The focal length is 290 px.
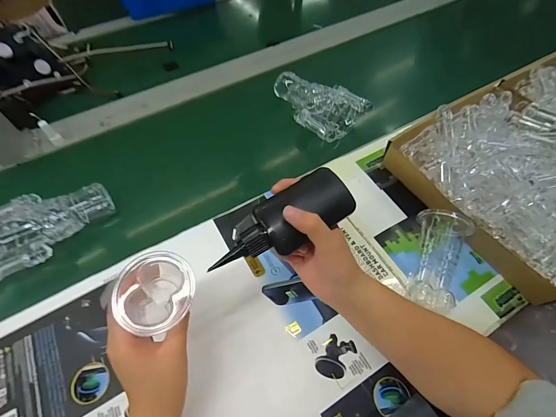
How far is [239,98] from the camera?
0.65 m

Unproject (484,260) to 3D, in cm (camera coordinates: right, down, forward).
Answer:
(29.9, 7.6, 42.5)

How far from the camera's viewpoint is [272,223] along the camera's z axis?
271 mm

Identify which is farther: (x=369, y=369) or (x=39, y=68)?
(x=39, y=68)

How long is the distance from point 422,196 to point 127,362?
44.3 cm

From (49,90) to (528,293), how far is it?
0.94m

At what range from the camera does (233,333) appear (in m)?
0.39

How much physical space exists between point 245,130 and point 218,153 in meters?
0.08

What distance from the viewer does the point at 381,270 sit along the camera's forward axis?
42.2cm

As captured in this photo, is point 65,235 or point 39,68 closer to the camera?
point 65,235

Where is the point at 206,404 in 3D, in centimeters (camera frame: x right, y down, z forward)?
(-8.4, 23.1, 34.8)

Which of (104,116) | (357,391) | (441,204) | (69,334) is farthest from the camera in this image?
(104,116)

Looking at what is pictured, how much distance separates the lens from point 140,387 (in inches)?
10.17

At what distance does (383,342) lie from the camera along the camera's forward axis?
0.31 metres

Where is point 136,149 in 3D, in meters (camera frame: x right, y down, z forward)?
(-0.291, -0.121, 0.604)

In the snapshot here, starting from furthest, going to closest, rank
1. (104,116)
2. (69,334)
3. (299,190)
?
(104,116)
(69,334)
(299,190)

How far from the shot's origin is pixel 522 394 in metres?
0.28

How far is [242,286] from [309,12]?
1.31 metres

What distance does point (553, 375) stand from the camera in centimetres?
57.6

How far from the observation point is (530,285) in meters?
0.38

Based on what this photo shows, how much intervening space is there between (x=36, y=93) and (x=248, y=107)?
1.471ft

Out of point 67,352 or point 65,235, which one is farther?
point 65,235

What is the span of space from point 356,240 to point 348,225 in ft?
0.09
